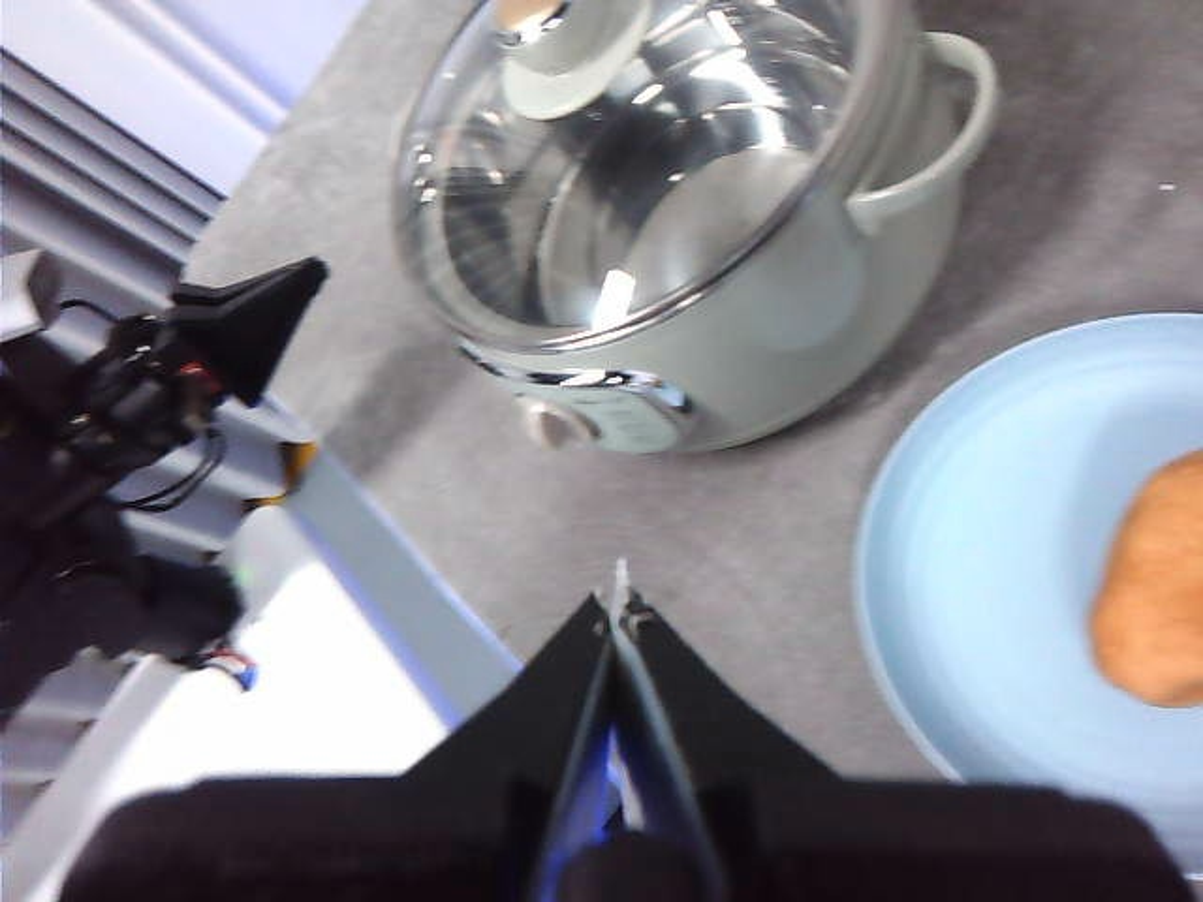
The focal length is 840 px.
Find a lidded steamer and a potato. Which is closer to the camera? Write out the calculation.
Lidded steamer: at (752, 282), depth ≈ 31.1 cm
Potato: at (1156, 585), depth ≈ 27.0 cm
Comparison: 27.0 < 31.1
Closer to the camera: potato
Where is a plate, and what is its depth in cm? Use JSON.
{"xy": [978, 566], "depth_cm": 34.6}
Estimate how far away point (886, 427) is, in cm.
39.5
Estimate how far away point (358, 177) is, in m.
0.696
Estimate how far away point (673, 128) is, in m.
0.465
